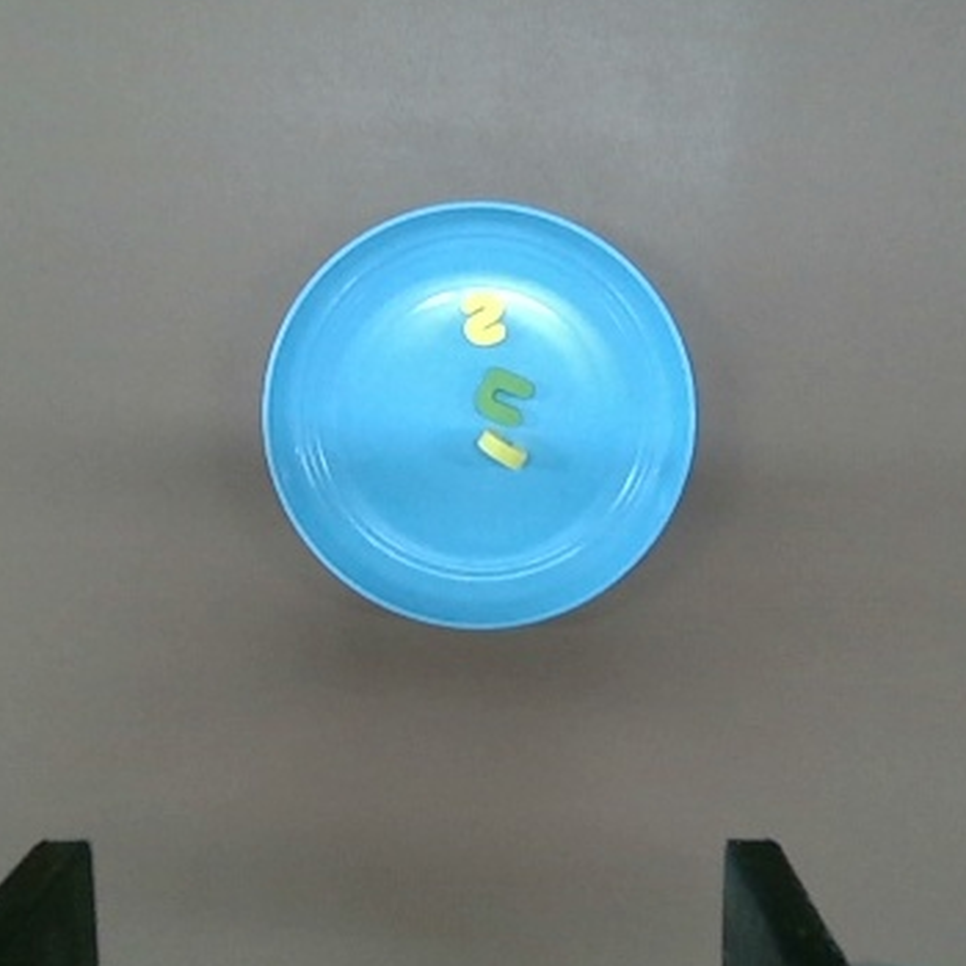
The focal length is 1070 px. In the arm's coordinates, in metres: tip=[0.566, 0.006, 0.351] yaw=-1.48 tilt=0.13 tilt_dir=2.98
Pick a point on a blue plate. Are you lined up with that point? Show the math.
Blue plate: pixel (376, 514)
Going straight down, the gripper lands at: (482, 435)
Offset right in the image ~ -0.052 m
Offset up in the image ~ -0.038 m
Image right, in the arm's axes = (cos(yaw), sin(yaw)) = (cos(-1.48), sin(-1.48)) = (0.091, -0.996)
Image up, in the arm's axes = (-sin(yaw), cos(yaw)) = (0.996, 0.091)
Move = offset right * image right + offset up * image up = -0.052 * (0.091, -0.996) + (-0.038) * (0.996, 0.091) = (-0.043, 0.048) m
New position = tip + move = (0.566, 0.006) + (-0.043, 0.048) = (0.523, 0.054) m
Distance to move = sqrt((-0.043)**2 + 0.048**2) = 0.064 m
Lined up (within 0.02 m)? 0.064 >= 0.02, so no
